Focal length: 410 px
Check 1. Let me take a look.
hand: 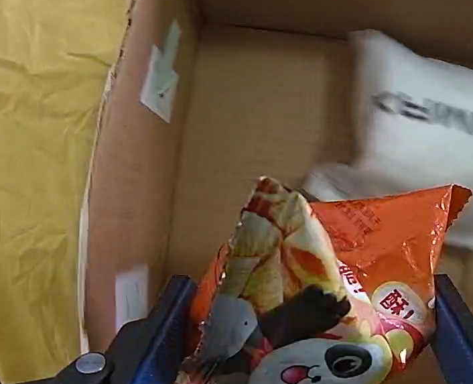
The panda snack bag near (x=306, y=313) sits 8.0 cm from the camera.
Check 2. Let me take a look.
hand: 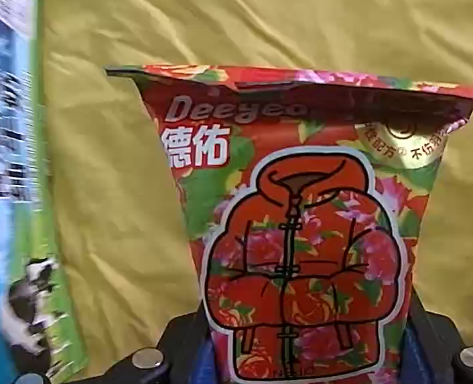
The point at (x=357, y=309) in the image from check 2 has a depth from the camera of 8.8 cm.
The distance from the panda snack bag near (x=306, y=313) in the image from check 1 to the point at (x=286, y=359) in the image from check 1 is 1.3 cm.
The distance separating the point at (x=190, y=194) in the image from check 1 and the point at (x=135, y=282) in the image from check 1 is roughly 7.1 cm.
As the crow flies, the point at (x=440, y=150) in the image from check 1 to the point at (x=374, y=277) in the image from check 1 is 12.8 cm.
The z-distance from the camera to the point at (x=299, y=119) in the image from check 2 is 8.5 cm.
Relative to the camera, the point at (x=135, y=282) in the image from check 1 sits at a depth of 21.2 cm.
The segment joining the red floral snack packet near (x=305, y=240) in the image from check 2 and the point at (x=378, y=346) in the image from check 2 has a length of 3.2 cm.
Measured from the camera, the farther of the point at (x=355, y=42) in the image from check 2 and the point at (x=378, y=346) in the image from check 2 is the point at (x=355, y=42) in the image from check 2.
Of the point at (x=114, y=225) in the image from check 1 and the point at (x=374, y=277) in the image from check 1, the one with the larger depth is the point at (x=114, y=225) in the image from check 1.
